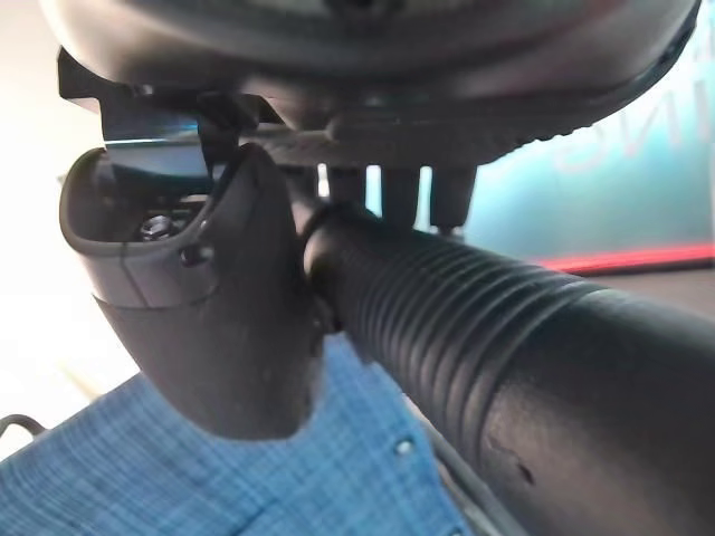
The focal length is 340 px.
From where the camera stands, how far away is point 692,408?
0.104 feet

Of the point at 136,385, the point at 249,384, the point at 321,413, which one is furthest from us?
the point at 321,413

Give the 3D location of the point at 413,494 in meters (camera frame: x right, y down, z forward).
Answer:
(0.032, 0.122, 0.191)

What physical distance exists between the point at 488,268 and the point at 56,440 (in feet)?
0.436

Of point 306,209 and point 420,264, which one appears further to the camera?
point 306,209

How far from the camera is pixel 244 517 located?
0.464ft

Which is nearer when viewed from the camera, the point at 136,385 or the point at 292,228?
the point at 292,228

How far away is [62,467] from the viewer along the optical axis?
102mm

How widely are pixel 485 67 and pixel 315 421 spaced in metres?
0.155

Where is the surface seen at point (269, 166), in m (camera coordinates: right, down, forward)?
(-0.017, -0.022, 0.066)

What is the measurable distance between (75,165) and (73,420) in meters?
0.087

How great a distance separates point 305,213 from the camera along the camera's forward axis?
9.6cm

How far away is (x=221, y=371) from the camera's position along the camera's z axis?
2.67 inches

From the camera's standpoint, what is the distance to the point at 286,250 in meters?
0.071

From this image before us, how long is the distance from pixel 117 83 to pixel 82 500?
12.3 centimetres

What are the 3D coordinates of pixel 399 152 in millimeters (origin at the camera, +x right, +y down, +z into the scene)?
(9, -26, 69)

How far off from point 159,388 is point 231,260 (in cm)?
3.5

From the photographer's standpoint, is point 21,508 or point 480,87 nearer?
point 480,87

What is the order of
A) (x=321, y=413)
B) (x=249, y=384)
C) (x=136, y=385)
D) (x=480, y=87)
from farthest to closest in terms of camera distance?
(x=321, y=413) → (x=136, y=385) → (x=249, y=384) → (x=480, y=87)

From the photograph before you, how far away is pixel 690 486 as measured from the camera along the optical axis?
0.030 m

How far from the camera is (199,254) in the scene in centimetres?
5.4

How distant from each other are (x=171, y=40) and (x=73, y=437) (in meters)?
0.119

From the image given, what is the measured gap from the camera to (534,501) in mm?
41
